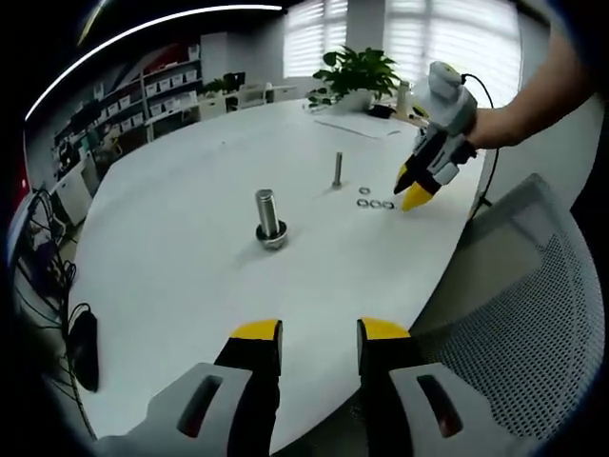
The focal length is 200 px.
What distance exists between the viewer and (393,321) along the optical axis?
16.5 cm

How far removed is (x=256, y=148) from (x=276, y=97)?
281.8 centimetres

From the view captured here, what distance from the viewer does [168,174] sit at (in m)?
0.376

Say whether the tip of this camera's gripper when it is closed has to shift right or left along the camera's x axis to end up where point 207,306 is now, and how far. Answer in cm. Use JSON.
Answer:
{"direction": "left", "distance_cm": 10.5}

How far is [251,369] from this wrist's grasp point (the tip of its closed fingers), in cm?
6.6

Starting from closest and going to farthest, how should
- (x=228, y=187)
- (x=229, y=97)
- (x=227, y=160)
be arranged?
(x=228, y=187)
(x=227, y=160)
(x=229, y=97)

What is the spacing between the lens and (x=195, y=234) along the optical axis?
239 mm

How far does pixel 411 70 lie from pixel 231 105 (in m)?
2.543

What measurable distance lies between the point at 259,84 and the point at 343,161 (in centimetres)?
306.2

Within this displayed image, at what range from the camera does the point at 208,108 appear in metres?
2.128

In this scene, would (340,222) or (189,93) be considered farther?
(189,93)

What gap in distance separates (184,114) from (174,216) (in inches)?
180.73

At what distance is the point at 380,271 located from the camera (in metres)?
0.206

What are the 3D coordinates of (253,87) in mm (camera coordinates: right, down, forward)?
(-961, -2203, 2392)

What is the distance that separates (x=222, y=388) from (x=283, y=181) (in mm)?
318

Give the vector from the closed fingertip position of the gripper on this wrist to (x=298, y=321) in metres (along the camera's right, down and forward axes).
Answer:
(-0.014, 0.030, 0.042)

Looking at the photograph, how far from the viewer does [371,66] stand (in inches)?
26.86

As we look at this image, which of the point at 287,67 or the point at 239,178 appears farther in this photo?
the point at 287,67

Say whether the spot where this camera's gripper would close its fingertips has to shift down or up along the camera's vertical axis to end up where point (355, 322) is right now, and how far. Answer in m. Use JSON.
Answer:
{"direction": "down", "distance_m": 0.032}

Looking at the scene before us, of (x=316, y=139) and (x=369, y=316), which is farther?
(x=316, y=139)

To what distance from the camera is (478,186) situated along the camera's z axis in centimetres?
38.3

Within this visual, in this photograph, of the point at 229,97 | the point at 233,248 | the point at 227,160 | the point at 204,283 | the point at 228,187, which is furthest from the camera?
the point at 229,97

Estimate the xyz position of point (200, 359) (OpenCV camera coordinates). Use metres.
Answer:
(-0.103, 0.114, 0.130)

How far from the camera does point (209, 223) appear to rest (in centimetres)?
25.5

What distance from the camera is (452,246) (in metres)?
0.233

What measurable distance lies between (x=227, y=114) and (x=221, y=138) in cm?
49.2

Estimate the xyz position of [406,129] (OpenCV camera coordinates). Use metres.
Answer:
(0.360, -0.403, 0.670)
